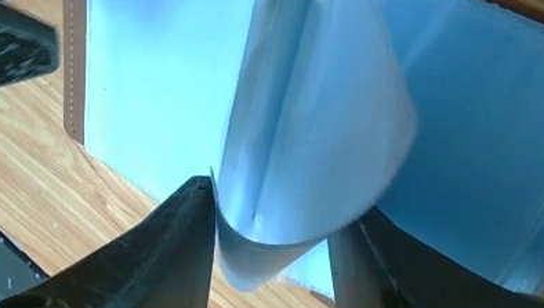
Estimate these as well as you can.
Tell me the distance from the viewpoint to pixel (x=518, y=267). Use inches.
5.0 in
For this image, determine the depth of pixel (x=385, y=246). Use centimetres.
9.5 cm
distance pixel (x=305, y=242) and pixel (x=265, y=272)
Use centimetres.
2.1 cm
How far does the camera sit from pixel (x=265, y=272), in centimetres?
16.8 cm
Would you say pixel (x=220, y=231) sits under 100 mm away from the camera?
no
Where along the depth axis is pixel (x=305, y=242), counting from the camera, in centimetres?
15.3 cm
